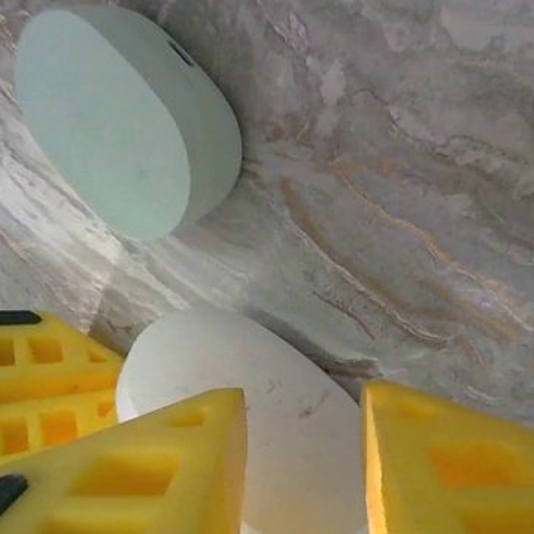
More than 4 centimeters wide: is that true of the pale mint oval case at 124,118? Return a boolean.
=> true
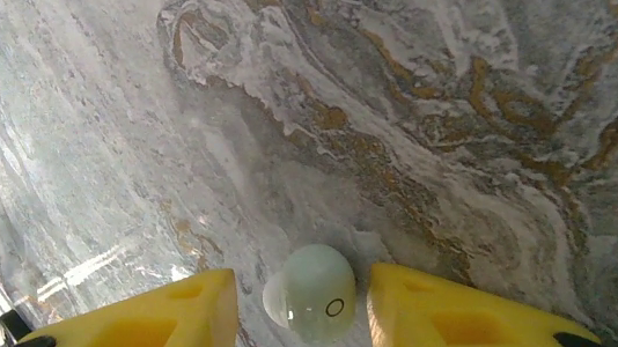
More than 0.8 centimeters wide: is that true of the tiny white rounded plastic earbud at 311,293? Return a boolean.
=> true
